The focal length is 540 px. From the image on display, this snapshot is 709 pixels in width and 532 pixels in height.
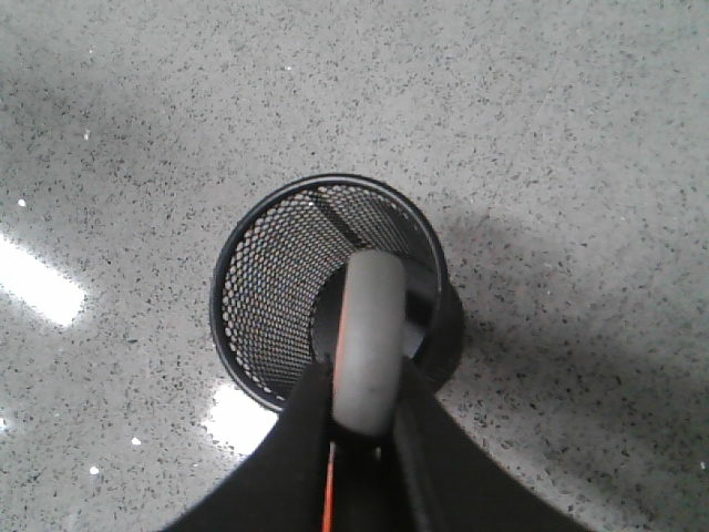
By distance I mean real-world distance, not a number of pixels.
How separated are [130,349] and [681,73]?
331 millimetres

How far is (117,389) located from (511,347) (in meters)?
0.217

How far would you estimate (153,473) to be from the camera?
0.289 m

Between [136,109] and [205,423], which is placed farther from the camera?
[136,109]

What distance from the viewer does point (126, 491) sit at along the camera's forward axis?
0.291 metres

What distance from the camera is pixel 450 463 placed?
7.5 cm

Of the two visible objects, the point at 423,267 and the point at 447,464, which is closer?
the point at 447,464

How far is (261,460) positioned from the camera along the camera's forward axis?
77 mm

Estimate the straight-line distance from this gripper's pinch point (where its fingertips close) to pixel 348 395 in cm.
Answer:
3.1

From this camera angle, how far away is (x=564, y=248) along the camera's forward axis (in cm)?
26.6

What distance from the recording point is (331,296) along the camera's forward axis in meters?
0.285

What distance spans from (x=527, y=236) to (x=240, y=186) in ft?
0.551

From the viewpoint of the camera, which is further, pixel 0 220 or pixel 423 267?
pixel 0 220

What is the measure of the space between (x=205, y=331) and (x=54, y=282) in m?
0.115

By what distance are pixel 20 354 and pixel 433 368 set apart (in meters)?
0.257

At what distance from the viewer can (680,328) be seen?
0.243 metres

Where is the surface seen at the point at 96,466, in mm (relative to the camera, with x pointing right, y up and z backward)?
(-143, -116, -299)

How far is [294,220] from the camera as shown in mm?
220

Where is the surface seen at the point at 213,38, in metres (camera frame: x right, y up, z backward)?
(-0.098, 0.146, -0.368)

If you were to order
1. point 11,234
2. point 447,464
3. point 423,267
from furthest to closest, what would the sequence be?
point 11,234
point 423,267
point 447,464

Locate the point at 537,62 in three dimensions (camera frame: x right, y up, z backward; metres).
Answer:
(0.098, 0.105, -0.299)

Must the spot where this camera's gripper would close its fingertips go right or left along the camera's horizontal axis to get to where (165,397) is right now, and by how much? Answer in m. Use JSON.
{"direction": "left", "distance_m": 0.107}

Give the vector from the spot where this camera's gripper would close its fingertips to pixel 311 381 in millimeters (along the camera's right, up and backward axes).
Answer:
(-9, 8, 15)

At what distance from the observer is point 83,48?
0.399 meters

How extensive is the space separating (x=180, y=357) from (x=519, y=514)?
271mm

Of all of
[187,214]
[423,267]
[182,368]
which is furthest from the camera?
[187,214]

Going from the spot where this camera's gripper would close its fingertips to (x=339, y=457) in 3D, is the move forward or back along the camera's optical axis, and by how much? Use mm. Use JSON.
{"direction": "back", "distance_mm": 23}
